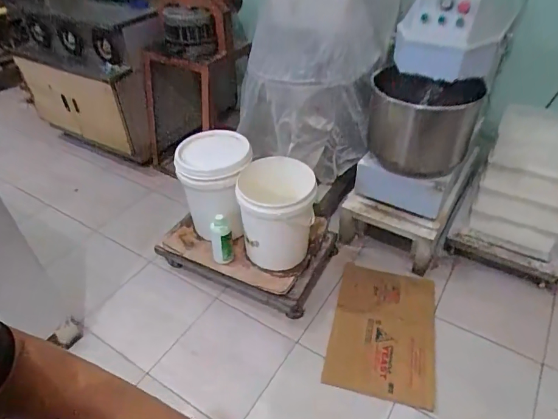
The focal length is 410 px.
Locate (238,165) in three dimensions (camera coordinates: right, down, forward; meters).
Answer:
(-0.170, -0.183, 1.735)

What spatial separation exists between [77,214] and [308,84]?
144.9cm

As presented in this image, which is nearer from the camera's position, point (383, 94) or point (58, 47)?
point (383, 94)

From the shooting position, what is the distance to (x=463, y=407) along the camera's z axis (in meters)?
1.54

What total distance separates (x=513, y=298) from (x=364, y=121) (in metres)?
0.96

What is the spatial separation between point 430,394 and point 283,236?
2.486 feet

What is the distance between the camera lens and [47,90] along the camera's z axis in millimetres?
2523

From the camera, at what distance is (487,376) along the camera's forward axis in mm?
1578

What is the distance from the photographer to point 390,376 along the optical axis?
1512 mm

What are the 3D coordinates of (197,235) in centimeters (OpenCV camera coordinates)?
(-36.6, 11.7, 184.4)

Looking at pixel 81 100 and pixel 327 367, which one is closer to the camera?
pixel 327 367

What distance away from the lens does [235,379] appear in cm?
165.7

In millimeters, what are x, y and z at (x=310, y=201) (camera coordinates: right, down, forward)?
(116, -30, 1535)

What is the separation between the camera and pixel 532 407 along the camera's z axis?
4.838 ft

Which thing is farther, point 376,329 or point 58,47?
point 58,47

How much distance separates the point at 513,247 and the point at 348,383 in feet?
3.05

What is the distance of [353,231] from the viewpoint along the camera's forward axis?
196.3cm

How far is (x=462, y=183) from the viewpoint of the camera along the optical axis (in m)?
2.00

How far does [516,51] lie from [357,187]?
102.8 centimetres

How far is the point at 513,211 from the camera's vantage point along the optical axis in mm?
1750

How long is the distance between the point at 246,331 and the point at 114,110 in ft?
4.73

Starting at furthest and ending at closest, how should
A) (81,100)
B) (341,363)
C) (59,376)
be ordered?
1. (81,100)
2. (341,363)
3. (59,376)

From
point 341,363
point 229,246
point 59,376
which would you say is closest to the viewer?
point 59,376
